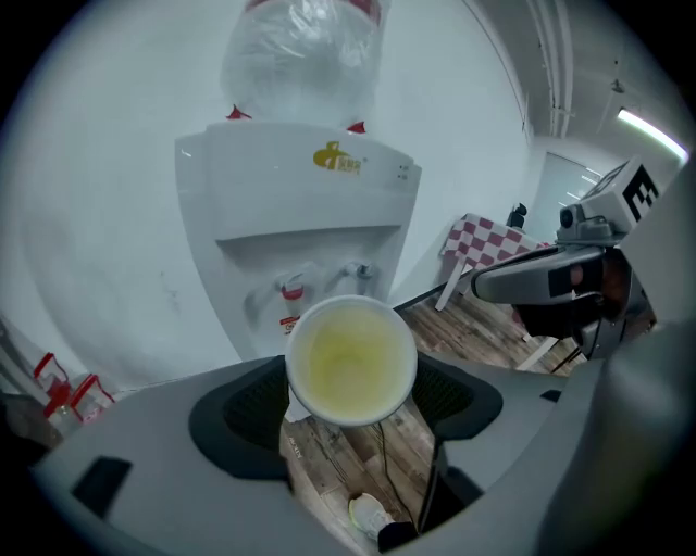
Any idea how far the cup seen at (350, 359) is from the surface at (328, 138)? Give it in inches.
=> 7.1 in
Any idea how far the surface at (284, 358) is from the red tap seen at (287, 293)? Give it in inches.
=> 3.7 in
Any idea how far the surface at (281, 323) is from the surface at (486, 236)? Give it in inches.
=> 42.4 in
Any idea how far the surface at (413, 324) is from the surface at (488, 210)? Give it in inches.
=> 49.0 in
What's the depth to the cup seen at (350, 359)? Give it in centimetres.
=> 10.1 cm
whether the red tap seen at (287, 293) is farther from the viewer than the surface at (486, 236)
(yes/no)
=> no
